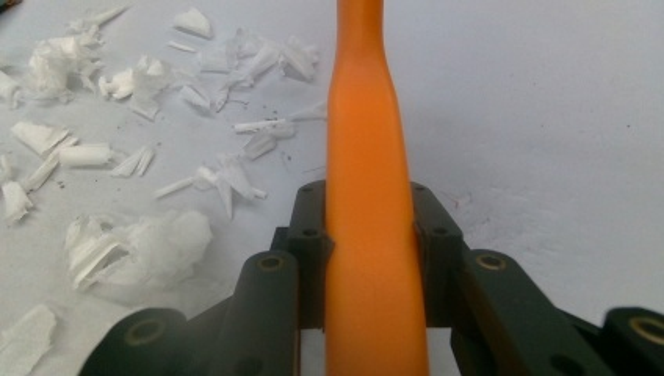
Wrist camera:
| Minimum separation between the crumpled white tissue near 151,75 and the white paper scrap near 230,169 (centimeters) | 4.7 cm |
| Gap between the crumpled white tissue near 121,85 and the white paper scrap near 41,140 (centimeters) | 2.8 cm |
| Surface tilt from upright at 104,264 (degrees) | 54° |
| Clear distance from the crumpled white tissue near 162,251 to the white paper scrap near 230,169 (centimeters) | 2.0 cm |
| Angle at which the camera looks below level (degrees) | 62° |
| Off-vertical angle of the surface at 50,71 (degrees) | 79° |
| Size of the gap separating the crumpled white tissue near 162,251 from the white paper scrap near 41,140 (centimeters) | 5.0 cm |
